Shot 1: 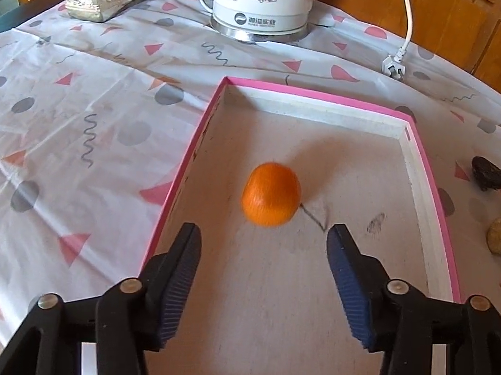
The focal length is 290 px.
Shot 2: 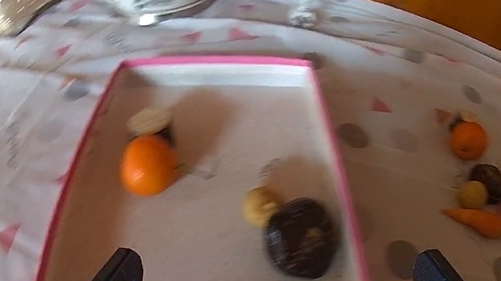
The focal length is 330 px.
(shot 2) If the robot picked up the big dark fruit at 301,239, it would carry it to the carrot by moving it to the right in the frame.
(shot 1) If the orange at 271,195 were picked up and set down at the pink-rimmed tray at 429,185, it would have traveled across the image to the right.
